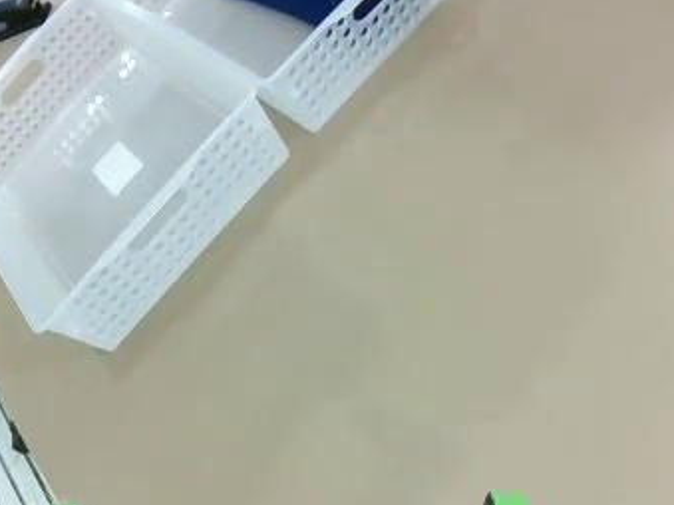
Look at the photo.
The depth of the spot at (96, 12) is 623mm.
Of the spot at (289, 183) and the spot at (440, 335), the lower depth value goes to the spot at (440, 335).
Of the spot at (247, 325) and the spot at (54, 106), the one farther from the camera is the spot at (54, 106).
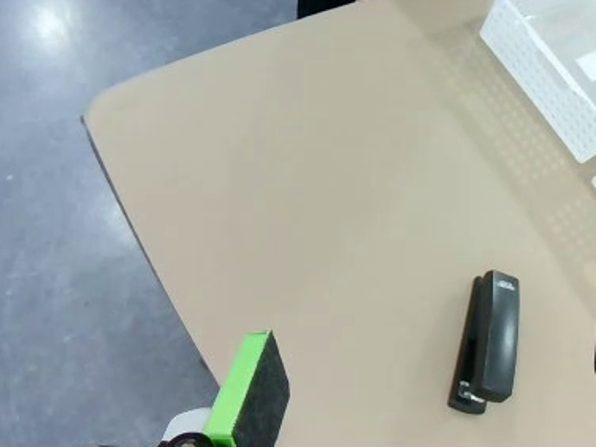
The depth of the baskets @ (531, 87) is 580mm.
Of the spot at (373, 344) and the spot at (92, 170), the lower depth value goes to the spot at (373, 344).
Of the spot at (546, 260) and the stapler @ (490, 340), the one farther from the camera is the spot at (546, 260).
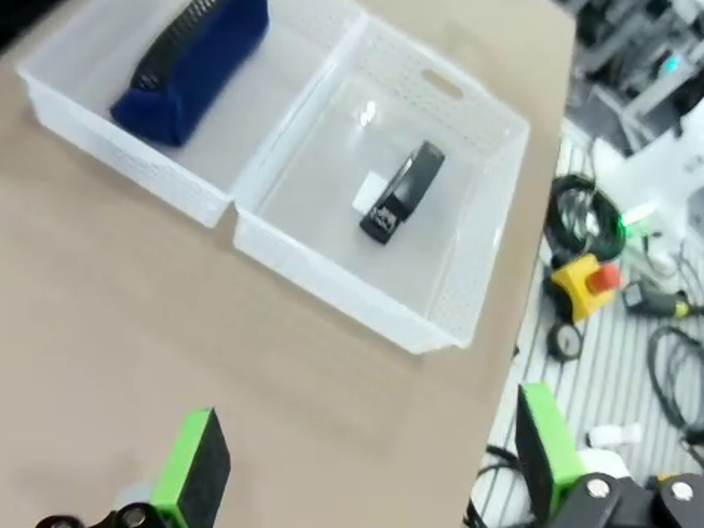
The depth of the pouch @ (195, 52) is 423mm.
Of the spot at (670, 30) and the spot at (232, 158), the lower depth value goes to the spot at (232, 158).
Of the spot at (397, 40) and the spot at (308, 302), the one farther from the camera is the spot at (397, 40).
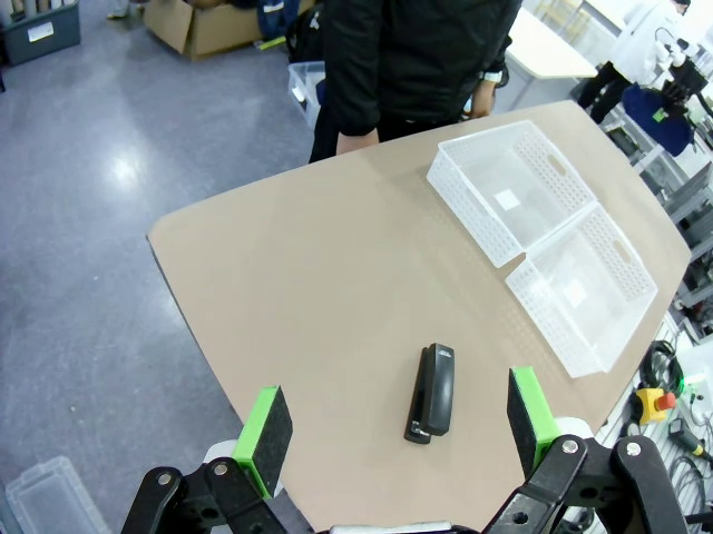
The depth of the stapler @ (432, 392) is 434mm.
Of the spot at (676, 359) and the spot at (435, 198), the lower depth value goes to the spot at (435, 198).
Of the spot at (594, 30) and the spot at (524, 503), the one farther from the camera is the spot at (594, 30).
